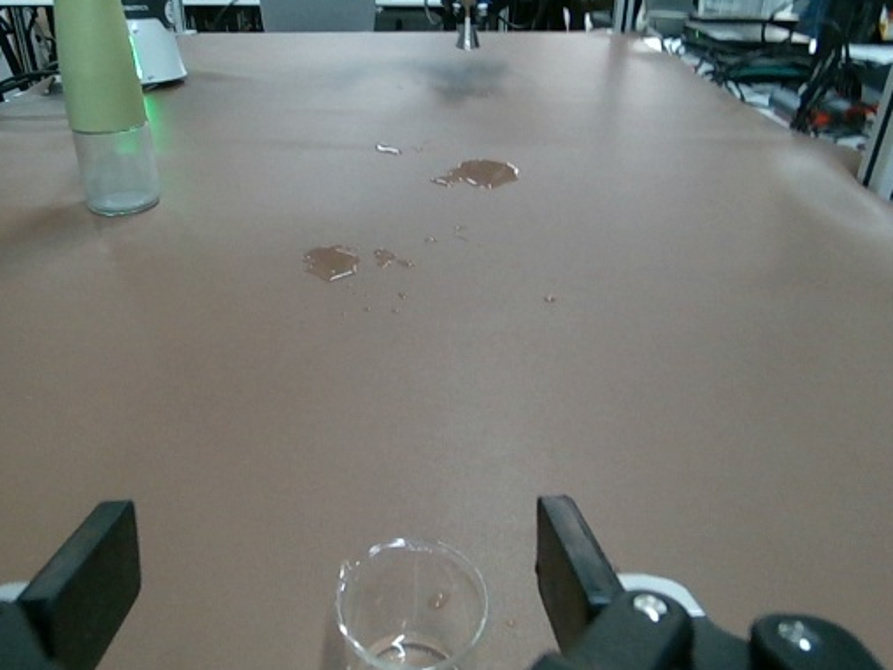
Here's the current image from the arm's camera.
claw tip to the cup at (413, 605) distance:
146 mm
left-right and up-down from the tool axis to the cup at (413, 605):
right by 24 mm / down by 98 mm
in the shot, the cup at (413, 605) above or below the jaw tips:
below
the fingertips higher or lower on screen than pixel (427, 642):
higher
